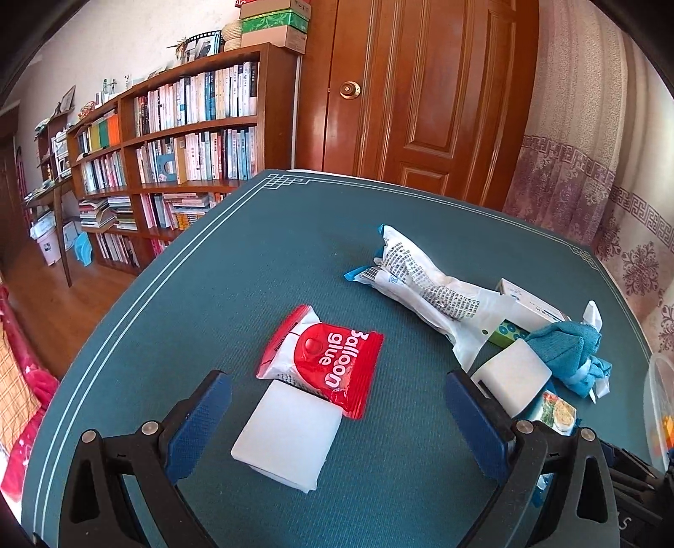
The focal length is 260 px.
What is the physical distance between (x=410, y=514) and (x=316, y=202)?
38.1 centimetres

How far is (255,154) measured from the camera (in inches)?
30.74

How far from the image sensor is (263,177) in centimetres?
44.5

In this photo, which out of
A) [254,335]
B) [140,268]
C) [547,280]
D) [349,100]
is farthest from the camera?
[140,268]

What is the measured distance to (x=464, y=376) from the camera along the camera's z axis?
9.7 cm

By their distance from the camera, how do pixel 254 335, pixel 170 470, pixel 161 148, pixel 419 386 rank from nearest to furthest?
pixel 170 470 < pixel 419 386 < pixel 254 335 < pixel 161 148

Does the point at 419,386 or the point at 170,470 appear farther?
the point at 419,386

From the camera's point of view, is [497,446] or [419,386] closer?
[497,446]

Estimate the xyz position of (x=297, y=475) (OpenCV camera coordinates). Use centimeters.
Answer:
(-2.0, 8.7, 10.4)

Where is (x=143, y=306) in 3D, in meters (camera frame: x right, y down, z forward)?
(-0.192, 0.009, 0.201)

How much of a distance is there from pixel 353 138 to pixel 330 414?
3.106 feet

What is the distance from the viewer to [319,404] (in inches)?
5.16

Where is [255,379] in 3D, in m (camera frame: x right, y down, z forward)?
(-0.058, 0.057, 0.167)

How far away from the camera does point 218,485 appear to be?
11.1 cm

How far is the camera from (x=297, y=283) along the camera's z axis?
239 mm

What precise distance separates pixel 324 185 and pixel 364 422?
1.269ft

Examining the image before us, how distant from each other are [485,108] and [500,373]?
0.953 meters

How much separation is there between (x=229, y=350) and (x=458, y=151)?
0.967 m

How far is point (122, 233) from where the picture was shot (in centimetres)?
105.8

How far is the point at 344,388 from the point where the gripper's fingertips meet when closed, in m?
0.023

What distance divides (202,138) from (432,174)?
2.945ft

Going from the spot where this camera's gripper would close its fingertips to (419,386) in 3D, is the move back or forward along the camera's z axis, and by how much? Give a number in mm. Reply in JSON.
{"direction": "forward", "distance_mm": 42}

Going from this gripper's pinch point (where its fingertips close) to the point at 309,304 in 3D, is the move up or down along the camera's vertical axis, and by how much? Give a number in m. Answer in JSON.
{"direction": "up", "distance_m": 0.028}

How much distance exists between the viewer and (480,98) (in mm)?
611

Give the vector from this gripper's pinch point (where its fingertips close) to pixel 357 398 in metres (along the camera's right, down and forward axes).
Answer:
(0.011, 0.024, 0.012)

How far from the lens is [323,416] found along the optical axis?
0.417 ft

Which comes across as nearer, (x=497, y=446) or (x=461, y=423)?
(x=497, y=446)
